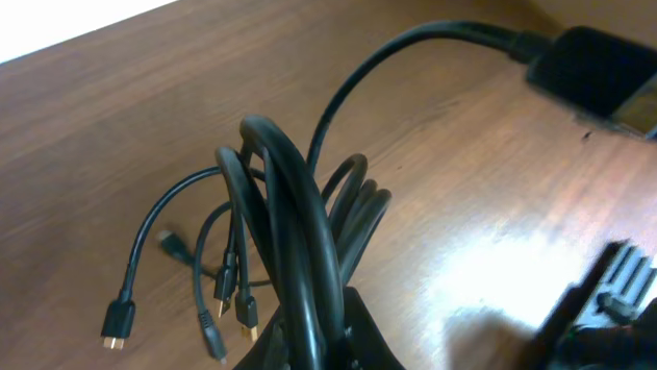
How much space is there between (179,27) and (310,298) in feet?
1.902

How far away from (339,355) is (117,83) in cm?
53.0

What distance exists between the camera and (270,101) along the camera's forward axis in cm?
50.4

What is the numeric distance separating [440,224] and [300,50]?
353 millimetres

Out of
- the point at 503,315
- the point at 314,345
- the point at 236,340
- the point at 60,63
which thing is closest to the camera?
the point at 314,345

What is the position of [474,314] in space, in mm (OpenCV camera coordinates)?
(187, 166, 431)

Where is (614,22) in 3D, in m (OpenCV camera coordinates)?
(0.562, -0.319, 0.655)

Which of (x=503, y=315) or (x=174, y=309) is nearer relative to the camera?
(x=174, y=309)

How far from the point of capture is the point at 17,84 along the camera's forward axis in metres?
0.443

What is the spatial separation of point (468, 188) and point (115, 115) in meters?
0.509

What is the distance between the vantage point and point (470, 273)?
452 mm

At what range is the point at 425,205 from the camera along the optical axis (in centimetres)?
48.0

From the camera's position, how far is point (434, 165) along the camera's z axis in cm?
51.1

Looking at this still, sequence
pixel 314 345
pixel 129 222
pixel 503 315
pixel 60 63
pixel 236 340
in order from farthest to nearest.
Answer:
pixel 60 63, pixel 503 315, pixel 129 222, pixel 236 340, pixel 314 345

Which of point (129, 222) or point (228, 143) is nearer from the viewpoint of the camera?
point (129, 222)

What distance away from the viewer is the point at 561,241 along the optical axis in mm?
500

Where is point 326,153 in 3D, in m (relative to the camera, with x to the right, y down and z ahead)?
(-0.003, -0.045, 0.484)

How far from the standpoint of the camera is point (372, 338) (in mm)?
65

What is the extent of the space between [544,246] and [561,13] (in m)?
0.539

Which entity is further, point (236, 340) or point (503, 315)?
point (503, 315)

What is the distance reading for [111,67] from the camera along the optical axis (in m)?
0.479

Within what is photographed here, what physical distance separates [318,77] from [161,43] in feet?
0.796

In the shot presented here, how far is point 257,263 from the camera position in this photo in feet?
1.332
